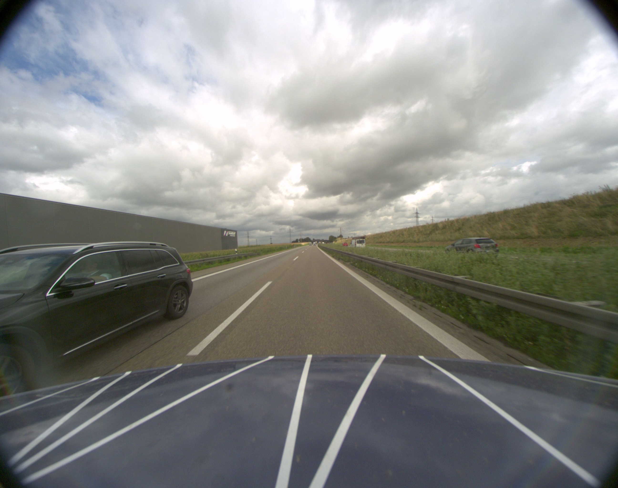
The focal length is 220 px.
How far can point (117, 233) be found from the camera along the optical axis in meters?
63.0

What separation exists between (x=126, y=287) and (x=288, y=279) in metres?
7.06

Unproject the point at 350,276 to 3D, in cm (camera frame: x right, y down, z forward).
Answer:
(197, 147, 1055)

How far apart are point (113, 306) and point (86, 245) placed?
242 feet

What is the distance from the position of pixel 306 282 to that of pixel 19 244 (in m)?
65.0

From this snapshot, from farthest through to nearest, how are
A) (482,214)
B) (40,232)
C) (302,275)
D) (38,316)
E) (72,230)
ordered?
(72,230), (40,232), (482,214), (302,275), (38,316)

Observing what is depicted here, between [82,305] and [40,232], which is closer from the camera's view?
[82,305]

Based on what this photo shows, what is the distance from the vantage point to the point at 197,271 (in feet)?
49.9

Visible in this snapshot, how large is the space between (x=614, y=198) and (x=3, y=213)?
8623cm

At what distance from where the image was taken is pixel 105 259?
3425 millimetres

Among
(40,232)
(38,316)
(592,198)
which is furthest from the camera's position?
(40,232)

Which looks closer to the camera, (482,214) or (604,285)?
(604,285)

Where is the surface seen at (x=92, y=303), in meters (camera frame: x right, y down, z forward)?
(-2.91, 0.76, 2.91)

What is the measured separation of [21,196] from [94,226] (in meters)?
14.8

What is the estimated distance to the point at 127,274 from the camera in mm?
3663

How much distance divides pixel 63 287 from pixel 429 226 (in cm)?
5658

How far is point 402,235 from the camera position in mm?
60119

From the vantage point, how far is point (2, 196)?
39961 millimetres

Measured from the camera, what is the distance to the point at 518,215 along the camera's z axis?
91.0ft

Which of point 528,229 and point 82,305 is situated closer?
point 82,305

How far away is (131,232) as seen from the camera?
2656 inches

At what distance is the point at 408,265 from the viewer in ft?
26.5

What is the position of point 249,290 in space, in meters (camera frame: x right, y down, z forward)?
(-2.30, 1.65, 8.19)
